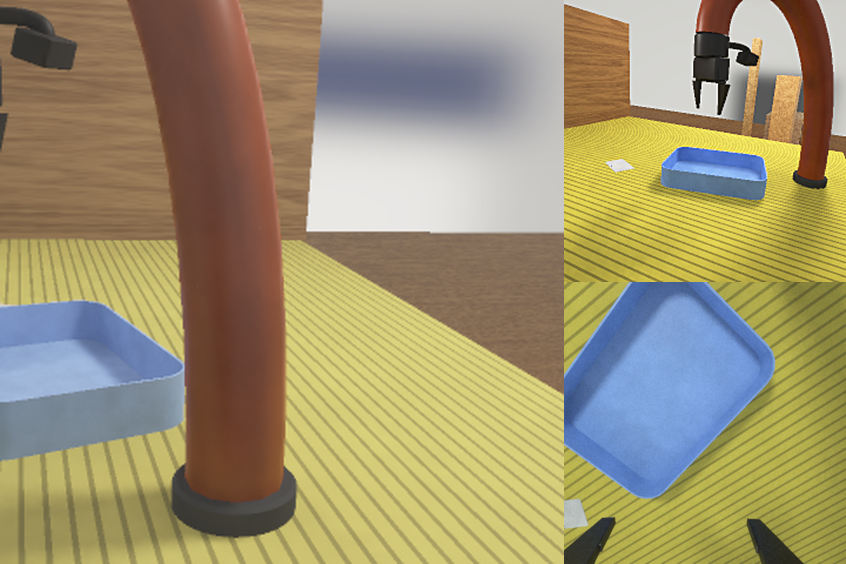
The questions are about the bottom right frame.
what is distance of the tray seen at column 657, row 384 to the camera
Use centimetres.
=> 28.6cm
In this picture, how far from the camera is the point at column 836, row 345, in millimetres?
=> 293mm
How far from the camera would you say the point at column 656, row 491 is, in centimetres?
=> 28.7cm
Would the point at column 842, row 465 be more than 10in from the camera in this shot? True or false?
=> true
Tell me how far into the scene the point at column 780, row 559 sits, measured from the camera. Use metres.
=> 0.100m
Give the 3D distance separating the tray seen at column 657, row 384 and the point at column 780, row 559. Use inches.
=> 9.6in
